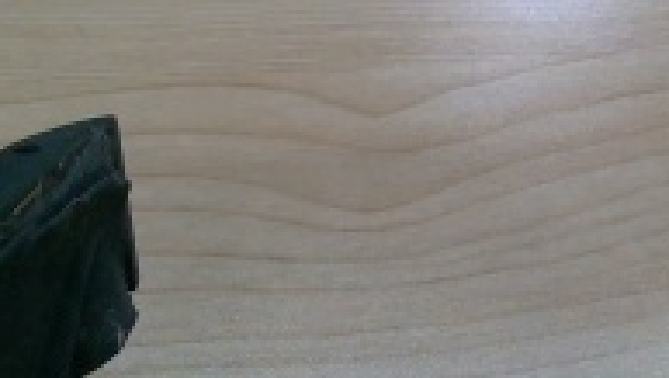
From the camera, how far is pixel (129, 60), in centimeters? Around 17.9 cm.
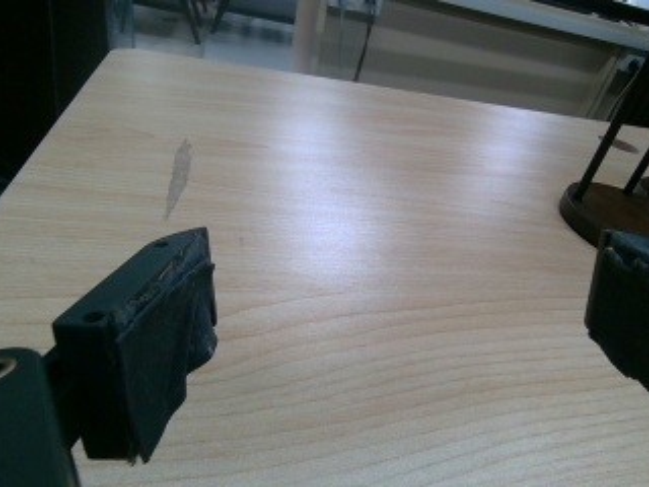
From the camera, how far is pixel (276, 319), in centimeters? Around 18.0 cm.
